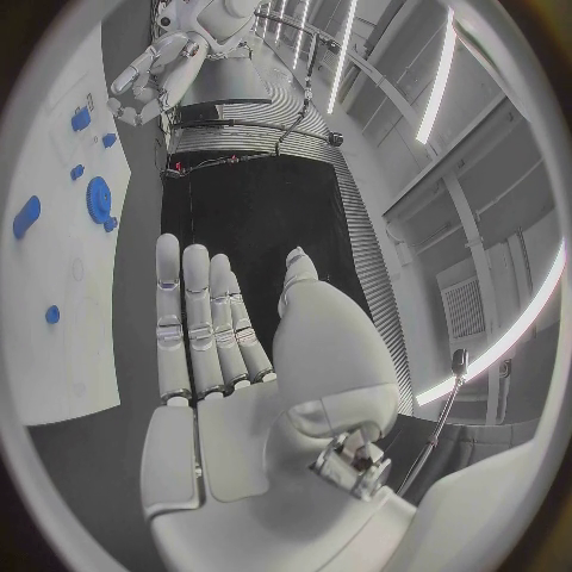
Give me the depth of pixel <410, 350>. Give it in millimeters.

1452 millimeters

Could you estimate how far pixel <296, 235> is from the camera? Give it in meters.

1.085 meters

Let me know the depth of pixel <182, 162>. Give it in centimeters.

75.6 centimeters

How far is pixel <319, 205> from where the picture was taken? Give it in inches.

47.5 inches

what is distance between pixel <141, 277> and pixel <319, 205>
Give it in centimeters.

121.6 centimeters

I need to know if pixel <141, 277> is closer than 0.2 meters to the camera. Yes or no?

no

